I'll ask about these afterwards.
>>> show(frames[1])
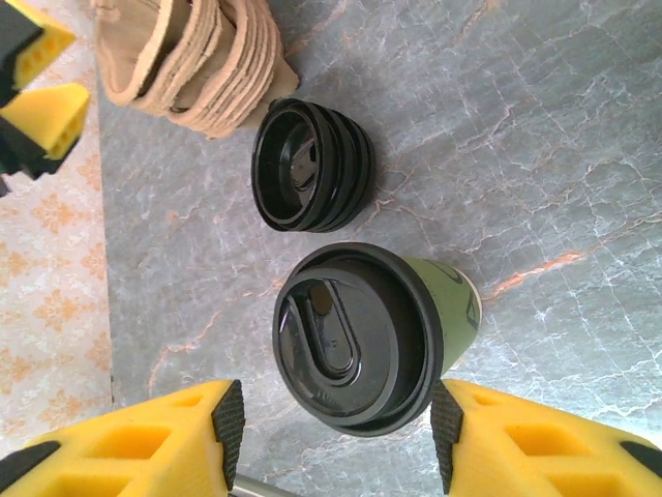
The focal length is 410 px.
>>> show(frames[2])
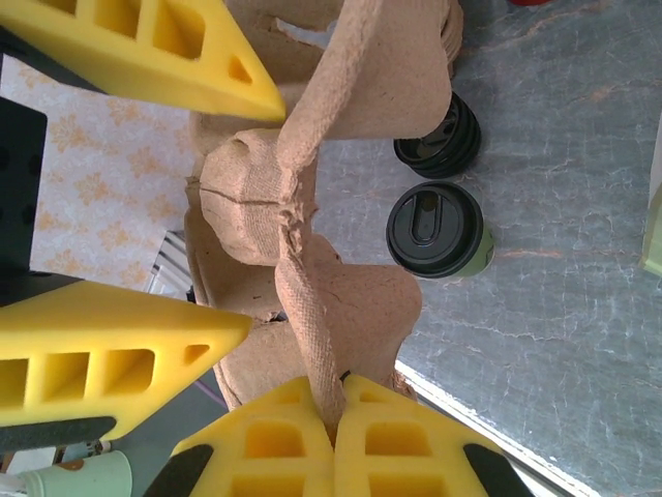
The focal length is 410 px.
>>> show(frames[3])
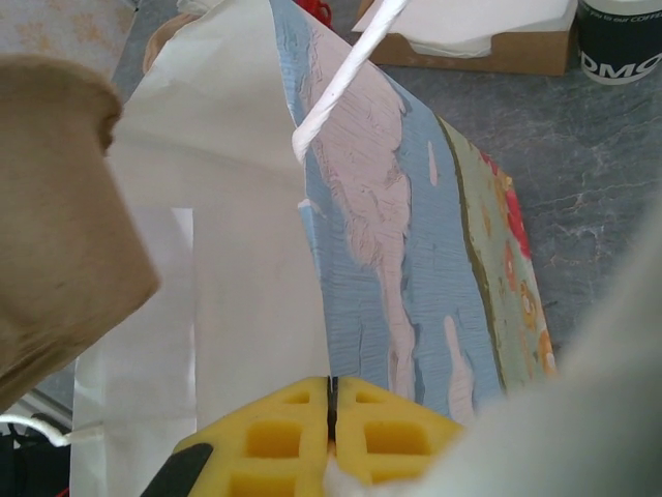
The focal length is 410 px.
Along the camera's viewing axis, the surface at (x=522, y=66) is 14.9 inches out.
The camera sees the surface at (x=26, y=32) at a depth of 26.1 inches.
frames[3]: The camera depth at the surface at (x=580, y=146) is 13.8 inches.
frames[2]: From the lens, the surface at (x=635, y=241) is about 14.4 inches away.
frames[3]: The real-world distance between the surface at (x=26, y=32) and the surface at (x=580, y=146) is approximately 32.8 inches.
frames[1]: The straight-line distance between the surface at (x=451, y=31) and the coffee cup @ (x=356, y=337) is 8.5 inches.
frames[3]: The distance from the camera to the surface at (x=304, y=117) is 4.0 inches.
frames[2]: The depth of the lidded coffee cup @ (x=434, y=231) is 13.8 inches.
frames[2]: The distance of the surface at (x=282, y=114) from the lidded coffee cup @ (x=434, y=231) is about 10.6 inches.
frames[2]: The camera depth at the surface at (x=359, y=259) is 20.9 inches.
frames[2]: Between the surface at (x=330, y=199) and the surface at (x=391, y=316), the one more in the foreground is the surface at (x=391, y=316).
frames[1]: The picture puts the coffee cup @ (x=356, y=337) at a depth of 6.8 inches.
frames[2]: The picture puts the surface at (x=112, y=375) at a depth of 3.5 inches.
